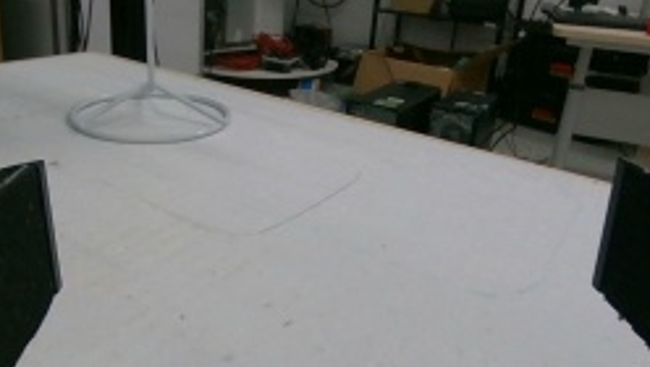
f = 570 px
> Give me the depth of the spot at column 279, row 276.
275 millimetres
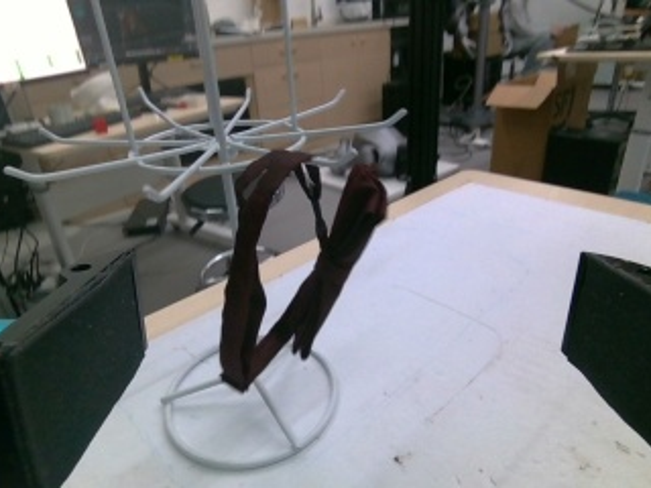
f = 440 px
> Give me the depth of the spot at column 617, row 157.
1961 millimetres
